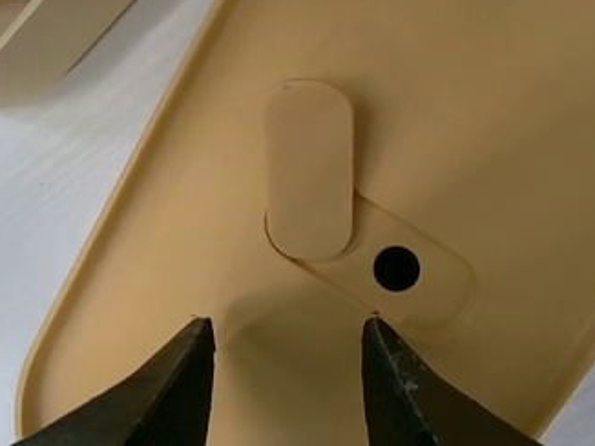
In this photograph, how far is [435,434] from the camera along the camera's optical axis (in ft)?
0.285

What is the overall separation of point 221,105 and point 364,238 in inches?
1.60

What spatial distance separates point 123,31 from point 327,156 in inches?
3.52

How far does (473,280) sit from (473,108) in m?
0.035

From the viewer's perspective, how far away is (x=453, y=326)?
0.149 m

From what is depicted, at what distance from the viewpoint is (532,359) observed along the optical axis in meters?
0.147

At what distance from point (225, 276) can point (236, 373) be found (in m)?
0.022

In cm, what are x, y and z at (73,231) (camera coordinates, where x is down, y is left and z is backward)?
(0.2, 6.6, -21.3)

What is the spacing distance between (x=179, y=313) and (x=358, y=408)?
1.74 inches

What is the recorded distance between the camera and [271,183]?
0.148 m

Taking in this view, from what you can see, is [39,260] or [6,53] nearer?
[6,53]

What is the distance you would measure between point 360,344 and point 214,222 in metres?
0.041

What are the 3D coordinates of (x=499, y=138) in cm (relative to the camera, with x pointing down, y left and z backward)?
(-1.7, -4.0, -14.1)

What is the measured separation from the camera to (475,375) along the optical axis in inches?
5.87

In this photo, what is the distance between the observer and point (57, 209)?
8.38 inches

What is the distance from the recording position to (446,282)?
0.148m

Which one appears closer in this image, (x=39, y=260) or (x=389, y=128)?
(x=389, y=128)

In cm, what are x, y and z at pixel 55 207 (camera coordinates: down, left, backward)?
(-0.5, 7.2, -21.3)

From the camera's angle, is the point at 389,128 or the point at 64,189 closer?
the point at 389,128

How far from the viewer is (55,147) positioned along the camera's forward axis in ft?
0.691

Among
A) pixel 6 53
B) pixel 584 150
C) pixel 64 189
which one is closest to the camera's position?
pixel 584 150

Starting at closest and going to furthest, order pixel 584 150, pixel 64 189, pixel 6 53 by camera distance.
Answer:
pixel 584 150
pixel 6 53
pixel 64 189

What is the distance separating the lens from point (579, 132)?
0.138 metres
